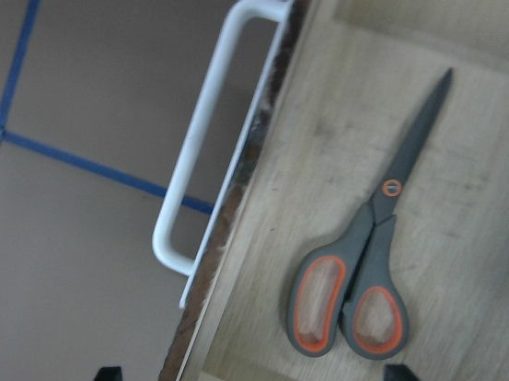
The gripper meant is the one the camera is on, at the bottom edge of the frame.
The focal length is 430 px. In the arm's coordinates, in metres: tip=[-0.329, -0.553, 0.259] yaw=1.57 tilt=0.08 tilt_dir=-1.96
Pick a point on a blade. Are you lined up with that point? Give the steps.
Blade: at (387, 193)
Where the gripper would land: (248, 286)
Error right in the image ≈ 0.095 m
Error up in the image ≈ 0.065 m
Image right, in the arm's axes = (cos(yaw), sin(yaw)) = (cos(1.57), sin(1.57)) = (0.001, 1.000)
Image up, in the arm's axes = (-sin(yaw), cos(yaw)) = (-1.000, 0.001)
Move = error right * image right + error up * image up = 0.095 * (0.001, 1.000) + 0.065 * (-1.000, 0.001) = (-0.065, 0.095) m
New position = tip + move = (-0.329, -0.553) + (-0.065, 0.095) = (-0.394, -0.458) m
Length of the move = sqrt((-0.065)^2 + 0.095^2) = 0.115 m
Lined up (within 0.02 m)? 0.115 >= 0.02, so no
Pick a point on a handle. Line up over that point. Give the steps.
Handle: at (375, 324)
Where the gripper would land: (248, 286)
Error right in the image ≈ 0.088 m
Error up in the image ≈ -0.026 m
Image right, in the arm's axes = (cos(yaw), sin(yaw)) = (cos(1.57), sin(1.57)) = (0.001, 1.000)
Image up, in the arm's axes = (-sin(yaw), cos(yaw)) = (-1.000, 0.001)
Move = error right * image right + error up * image up = 0.088 * (0.001, 1.000) + (-0.026) * (-1.000, 0.001) = (0.026, 0.088) m
New position = tip + move = (-0.329, -0.553) + (0.026, 0.088) = (-0.303, -0.465) m
Length of the move = sqrt(0.026^2 + 0.088^2) = 0.092 m
Lined up before moving (within 0.02 m)? 0.092 >= 0.02, so no
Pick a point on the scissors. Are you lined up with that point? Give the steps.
Scissors: at (344, 276)
Where the gripper would land: (248, 286)
Error right in the image ≈ 0.067 m
Error up in the image ≈ 0.008 m
Image right, in the arm's axes = (cos(yaw), sin(yaw)) = (cos(1.57), sin(1.57)) = (0.001, 1.000)
Image up, in the arm's axes = (-sin(yaw), cos(yaw)) = (-1.000, 0.001)
Move = error right * image right + error up * image up = 0.067 * (0.001, 1.000) + 0.008 * (-1.000, 0.001) = (-0.008, 0.067) m
New position = tip + move = (-0.329, -0.553) + (-0.008, 0.067) = (-0.337, -0.486) m
Length of the move = sqrt((-0.008)^2 + 0.067^2) = 0.067 m
Lined up (within 0.02 m)? 0.067 >= 0.02, so no
